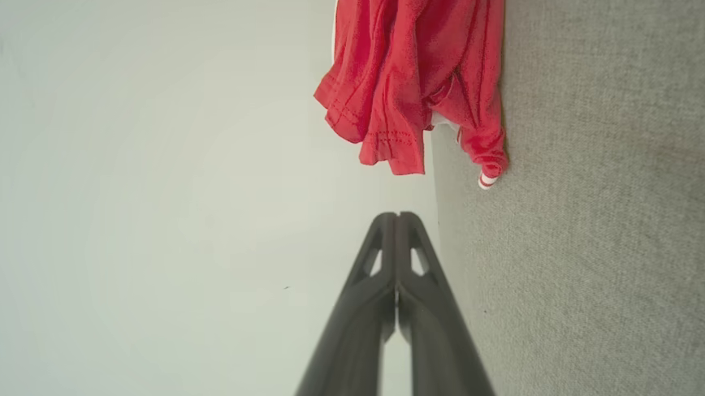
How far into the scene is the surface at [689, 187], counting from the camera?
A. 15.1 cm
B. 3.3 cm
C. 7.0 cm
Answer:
A.
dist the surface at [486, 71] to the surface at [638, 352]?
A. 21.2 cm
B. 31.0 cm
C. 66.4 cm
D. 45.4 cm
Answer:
A.
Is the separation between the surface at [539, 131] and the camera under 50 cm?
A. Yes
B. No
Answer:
A.
